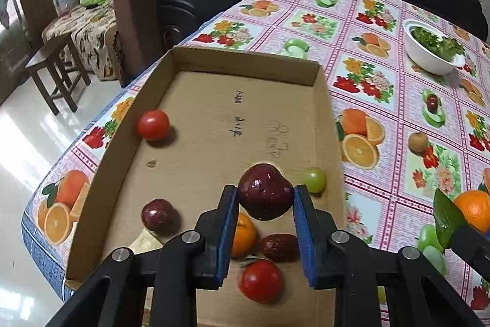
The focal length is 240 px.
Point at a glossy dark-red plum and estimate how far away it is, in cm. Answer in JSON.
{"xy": [264, 191], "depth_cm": 11.1}
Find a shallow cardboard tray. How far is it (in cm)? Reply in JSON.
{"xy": [215, 63], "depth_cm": 30.8}
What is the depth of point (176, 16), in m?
1.185
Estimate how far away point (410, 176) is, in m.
0.237
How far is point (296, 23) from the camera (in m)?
0.432
